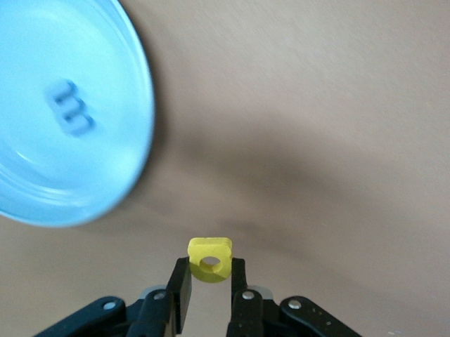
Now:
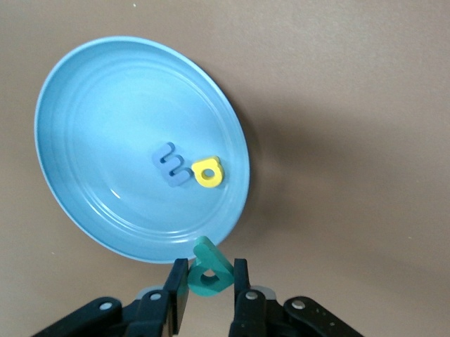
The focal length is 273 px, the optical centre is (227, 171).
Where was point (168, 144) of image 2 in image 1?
[68, 82]
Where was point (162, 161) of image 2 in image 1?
[58, 101]
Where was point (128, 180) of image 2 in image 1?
[17, 120]
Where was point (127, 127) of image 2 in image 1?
[23, 54]
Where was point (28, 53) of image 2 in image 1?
out of view
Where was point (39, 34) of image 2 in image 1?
out of view
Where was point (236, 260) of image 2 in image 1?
on the gripper
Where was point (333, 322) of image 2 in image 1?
on the gripper
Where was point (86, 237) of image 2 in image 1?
out of view
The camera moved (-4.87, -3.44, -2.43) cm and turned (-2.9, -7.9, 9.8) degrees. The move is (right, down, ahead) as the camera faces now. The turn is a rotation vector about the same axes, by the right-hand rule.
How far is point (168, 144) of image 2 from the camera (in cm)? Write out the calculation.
In image 1: (68, 82)
Lens distortion: small
Corrected for the turn = (68, 82) rotated by (2.9, 7.9, -9.8) degrees = (100, 97)
Shift in x = 100 − 168 = -68 px
Pixels from centre = 100 − 227 = -127 px
Depth = (focal length × move right − pixels from centre × move ahead) / shift = (273 × (-4.87) − (-127) × (-2.43)) / (-68) = (-1329.51 − 308.61) / (-68) = -1638.12 / (-68) = 24.1 cm
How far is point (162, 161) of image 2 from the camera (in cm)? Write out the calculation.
In image 1: (58, 101)
Lens distortion: small
Corrected for the turn = (58, 101) rotated by (2.9, 7.9, -9.8) degrees = (95, 117)
Shift in x = 95 − 162 = -67 px
Pixels from centre = 95 − 227 = -132 px
Depth = (focal length × move right − pixels from centre × move ahead) / shift = (273 × (-4.87) − (-132) × (-2.43)) / (-67) = (-1329.51 − 320.76) / (-67) = -1650.27 / (-67) = 24.6 cm
